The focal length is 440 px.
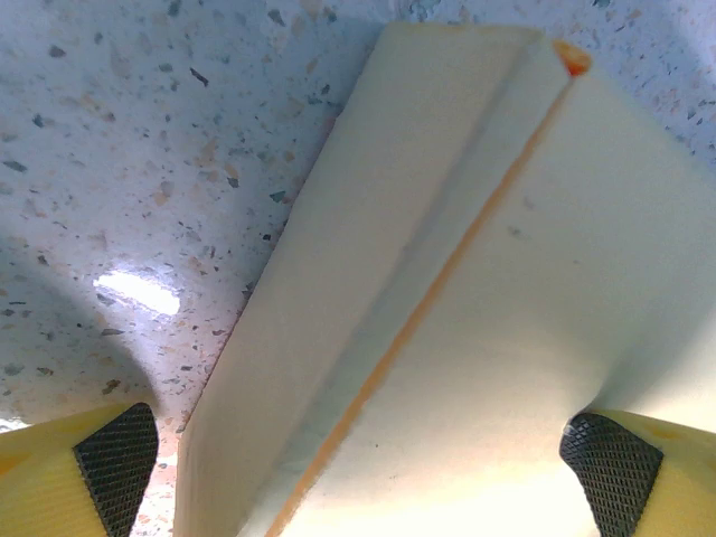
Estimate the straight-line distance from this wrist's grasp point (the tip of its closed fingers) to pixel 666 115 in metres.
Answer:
0.104

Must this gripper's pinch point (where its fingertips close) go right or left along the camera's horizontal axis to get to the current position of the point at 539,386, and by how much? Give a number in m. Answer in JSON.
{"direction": "right", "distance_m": 0.032}

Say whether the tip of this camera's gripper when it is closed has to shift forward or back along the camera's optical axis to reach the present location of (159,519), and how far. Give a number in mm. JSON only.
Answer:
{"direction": "forward", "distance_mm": 24}

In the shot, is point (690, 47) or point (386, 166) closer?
point (386, 166)

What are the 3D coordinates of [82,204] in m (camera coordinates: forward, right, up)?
(0.071, -0.045, 0.010)

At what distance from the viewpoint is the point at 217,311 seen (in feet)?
0.296

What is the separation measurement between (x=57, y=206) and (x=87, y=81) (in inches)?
0.82

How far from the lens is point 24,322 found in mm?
77

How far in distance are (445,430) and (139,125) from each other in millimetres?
71

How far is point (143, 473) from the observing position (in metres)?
0.088

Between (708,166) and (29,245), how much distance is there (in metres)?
0.163

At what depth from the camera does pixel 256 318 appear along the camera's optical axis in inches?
3.34

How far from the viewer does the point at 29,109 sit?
6.2 cm

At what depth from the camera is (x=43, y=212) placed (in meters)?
0.069

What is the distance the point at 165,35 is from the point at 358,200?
0.037 m

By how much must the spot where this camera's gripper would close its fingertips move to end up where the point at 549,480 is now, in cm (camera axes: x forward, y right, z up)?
(0.9, 4.4, -1.6)

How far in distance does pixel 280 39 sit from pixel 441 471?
0.081 metres

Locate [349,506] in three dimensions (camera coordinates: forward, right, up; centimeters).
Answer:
(7.6, -0.1, -4.2)

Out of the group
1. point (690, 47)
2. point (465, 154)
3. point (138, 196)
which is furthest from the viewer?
point (690, 47)

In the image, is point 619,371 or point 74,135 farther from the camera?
point 619,371

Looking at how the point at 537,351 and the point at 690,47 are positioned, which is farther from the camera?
the point at 690,47

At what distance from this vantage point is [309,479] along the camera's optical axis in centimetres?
6.8

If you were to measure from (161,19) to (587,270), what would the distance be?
0.244ft

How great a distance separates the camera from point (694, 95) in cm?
10.6

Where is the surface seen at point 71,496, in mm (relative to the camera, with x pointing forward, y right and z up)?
(67, -45, -36)

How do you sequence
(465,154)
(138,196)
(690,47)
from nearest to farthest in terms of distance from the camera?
(465,154) → (138,196) → (690,47)

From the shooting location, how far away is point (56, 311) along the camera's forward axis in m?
0.078
